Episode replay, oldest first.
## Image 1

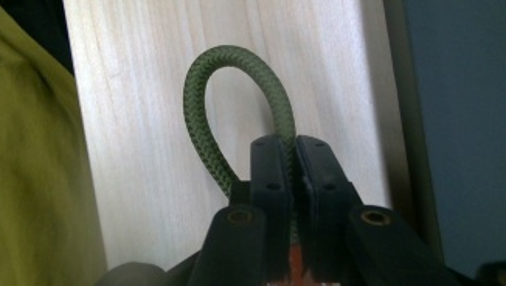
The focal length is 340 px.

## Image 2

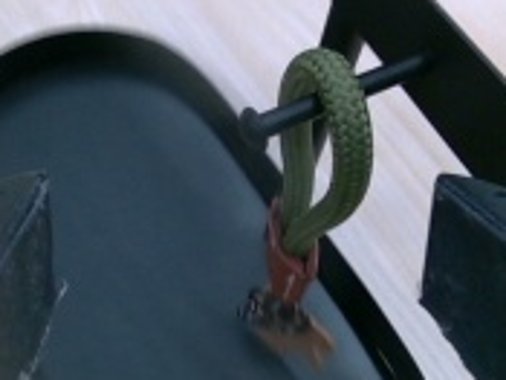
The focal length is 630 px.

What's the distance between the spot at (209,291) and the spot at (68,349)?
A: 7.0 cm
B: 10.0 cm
A
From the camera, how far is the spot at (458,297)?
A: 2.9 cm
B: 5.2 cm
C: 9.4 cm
C
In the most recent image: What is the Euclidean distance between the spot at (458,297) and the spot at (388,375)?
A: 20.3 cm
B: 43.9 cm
A
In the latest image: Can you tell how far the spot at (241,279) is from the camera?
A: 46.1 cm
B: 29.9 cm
B
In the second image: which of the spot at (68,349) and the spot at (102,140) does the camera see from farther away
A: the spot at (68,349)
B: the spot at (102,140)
B
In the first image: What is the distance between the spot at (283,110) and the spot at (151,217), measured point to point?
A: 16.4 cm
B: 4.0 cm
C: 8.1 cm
C
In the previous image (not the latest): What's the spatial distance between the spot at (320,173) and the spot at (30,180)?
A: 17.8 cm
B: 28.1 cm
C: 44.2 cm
A
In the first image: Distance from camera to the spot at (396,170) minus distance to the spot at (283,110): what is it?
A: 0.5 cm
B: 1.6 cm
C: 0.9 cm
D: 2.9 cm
D
